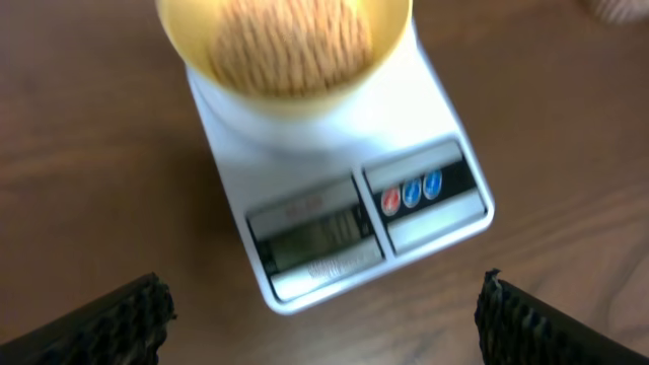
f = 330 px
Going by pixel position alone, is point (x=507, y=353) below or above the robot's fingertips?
below
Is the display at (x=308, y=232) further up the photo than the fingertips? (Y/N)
Y
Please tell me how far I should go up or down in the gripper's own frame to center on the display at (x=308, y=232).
down: 3.7 cm
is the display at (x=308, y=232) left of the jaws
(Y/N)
Y
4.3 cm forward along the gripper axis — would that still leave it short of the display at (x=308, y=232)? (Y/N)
Y
